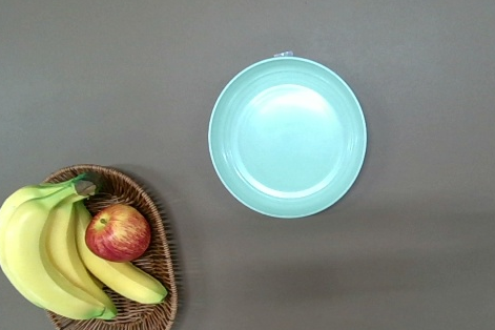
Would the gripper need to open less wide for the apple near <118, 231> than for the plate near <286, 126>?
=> Yes.
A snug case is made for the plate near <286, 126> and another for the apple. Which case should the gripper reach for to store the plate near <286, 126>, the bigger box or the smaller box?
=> The bigger box.
